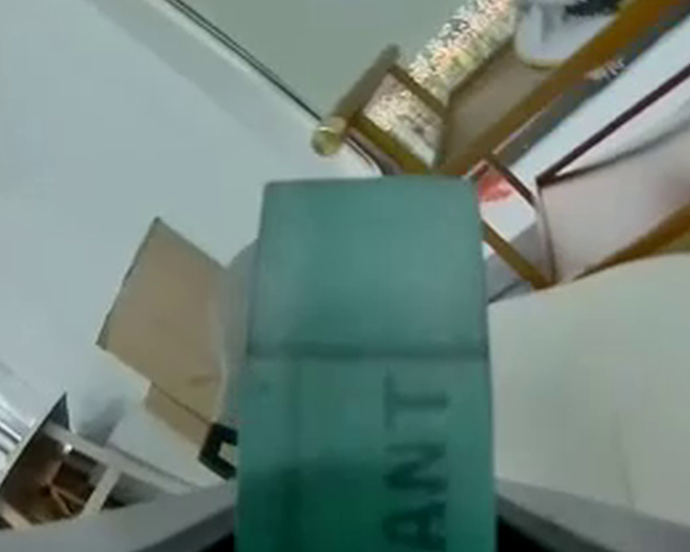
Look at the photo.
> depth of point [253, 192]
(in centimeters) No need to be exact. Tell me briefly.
From the lens, point [253, 192] is about 84 centimeters away.
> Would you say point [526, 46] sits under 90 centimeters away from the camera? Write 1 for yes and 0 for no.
1
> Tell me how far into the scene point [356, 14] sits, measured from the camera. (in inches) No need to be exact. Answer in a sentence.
From the viewpoint of this photo, point [356, 14] is 30 inches away.
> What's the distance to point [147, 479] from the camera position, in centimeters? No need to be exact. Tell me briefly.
Measured from the camera, point [147, 479] is 135 centimeters away.
